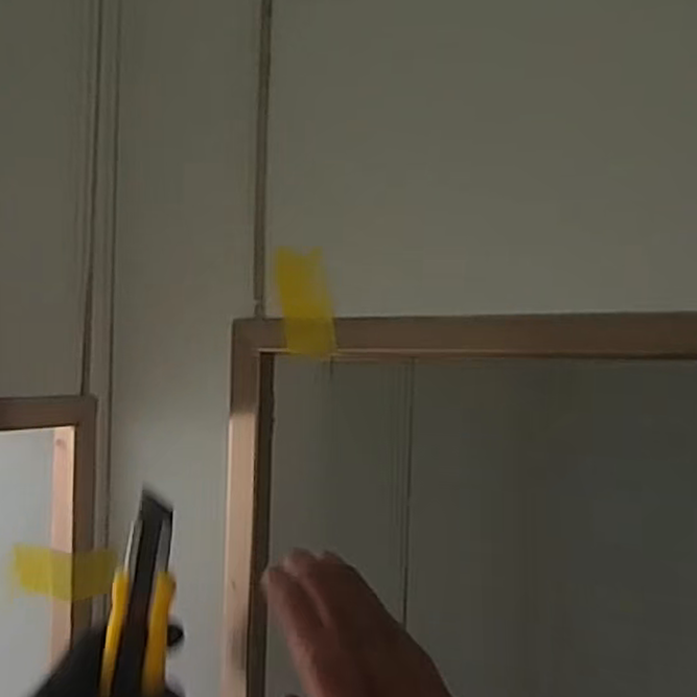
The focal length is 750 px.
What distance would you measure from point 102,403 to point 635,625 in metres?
1.573

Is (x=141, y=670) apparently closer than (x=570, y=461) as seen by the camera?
Yes

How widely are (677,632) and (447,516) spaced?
52.6 centimetres

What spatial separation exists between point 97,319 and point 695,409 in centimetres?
150.8

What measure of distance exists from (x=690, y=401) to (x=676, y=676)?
584mm

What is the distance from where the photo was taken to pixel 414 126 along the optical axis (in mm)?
633

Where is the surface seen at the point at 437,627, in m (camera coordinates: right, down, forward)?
(0.192, 0.636, 1.706)

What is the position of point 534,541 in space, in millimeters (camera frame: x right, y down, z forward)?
(417, 451, 1780)

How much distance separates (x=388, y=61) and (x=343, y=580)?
1.397ft

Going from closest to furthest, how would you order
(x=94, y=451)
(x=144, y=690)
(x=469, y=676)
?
(x=144, y=690) → (x=94, y=451) → (x=469, y=676)

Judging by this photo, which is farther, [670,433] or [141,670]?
[670,433]

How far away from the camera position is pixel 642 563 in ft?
5.693

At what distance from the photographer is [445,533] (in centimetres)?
174.7

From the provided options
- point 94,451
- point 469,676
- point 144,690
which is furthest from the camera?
point 469,676

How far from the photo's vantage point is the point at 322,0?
58.9cm

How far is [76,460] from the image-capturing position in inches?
17.72

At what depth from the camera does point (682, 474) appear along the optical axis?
170.6 cm

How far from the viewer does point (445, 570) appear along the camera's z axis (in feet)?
5.702

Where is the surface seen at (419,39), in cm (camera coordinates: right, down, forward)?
(5.0, -23.7, 60.2)

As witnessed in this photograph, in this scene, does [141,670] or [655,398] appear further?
[655,398]

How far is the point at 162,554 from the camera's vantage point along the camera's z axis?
0.349 m

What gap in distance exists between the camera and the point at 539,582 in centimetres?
176.2

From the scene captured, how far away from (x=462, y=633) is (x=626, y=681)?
0.352 metres
